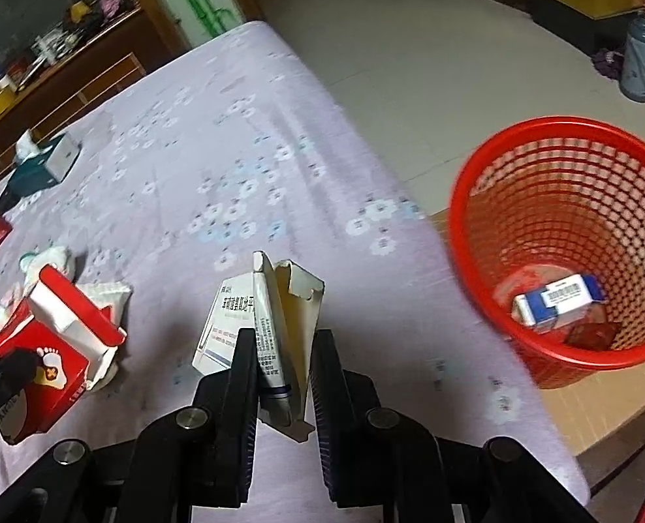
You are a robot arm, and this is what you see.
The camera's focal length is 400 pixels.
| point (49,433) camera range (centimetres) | 29.3 |
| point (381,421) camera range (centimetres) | 8.1 |
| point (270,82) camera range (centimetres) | 50.5 |
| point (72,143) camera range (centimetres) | 59.8 |
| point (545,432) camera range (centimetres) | 19.2 |
